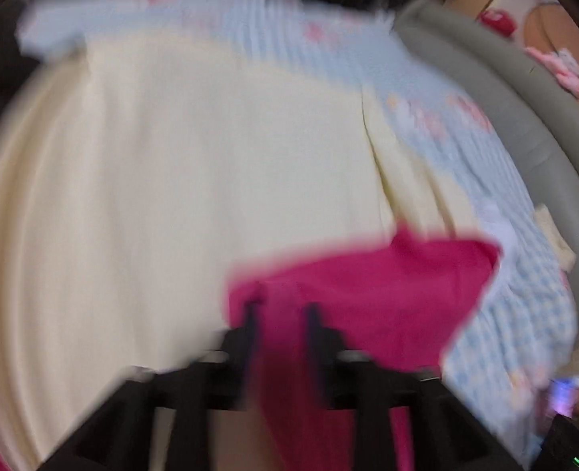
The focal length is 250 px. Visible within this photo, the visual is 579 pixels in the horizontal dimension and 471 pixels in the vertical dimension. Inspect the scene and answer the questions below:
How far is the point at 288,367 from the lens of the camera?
122 millimetres

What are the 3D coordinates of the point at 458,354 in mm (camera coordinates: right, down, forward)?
(174, 118, 185)

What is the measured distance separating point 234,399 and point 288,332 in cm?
7.1

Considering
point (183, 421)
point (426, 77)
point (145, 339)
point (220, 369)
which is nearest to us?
point (183, 421)

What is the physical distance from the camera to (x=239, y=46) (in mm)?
328

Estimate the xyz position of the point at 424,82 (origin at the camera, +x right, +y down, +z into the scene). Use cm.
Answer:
(38.3, -43.4, 52.0)

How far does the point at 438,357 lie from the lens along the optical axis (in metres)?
0.151

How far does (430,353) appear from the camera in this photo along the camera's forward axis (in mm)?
146

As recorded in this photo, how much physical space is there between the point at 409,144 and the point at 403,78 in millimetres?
299

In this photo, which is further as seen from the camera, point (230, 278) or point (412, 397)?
point (230, 278)

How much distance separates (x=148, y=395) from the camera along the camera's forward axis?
5.6 centimetres

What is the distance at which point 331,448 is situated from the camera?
10.5 centimetres

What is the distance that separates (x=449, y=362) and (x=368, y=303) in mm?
134

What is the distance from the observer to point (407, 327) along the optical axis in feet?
0.474

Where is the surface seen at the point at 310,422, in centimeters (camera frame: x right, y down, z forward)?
(1.3, 10.7, 11.2)

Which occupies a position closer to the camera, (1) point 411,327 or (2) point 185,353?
(2) point 185,353

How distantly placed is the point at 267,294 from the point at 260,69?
32.7 centimetres

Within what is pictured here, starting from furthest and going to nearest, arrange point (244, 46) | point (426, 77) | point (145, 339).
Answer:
point (426, 77) > point (244, 46) > point (145, 339)

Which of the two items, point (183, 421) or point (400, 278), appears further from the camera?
point (400, 278)

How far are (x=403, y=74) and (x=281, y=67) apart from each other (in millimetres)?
395

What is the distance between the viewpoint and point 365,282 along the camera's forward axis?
0.154 m

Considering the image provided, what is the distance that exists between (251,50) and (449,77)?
2.585ft

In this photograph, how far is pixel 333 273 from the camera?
15.3 cm
